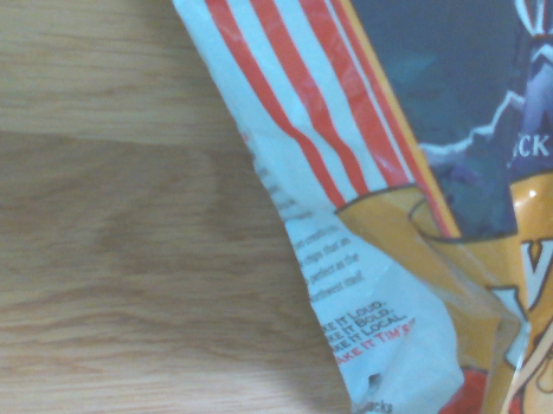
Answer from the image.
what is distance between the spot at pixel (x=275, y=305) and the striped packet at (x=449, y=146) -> 70 millimetres
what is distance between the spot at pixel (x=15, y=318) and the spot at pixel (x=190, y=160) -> 47 millimetres
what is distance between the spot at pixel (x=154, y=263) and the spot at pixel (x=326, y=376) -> 51 millimetres
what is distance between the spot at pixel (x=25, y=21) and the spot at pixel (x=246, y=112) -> 49 millimetres
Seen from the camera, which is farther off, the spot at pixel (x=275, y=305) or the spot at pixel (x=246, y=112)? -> The spot at pixel (x=275, y=305)
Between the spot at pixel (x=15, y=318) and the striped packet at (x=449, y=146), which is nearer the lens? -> The striped packet at (x=449, y=146)
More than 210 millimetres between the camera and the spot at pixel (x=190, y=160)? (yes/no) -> No
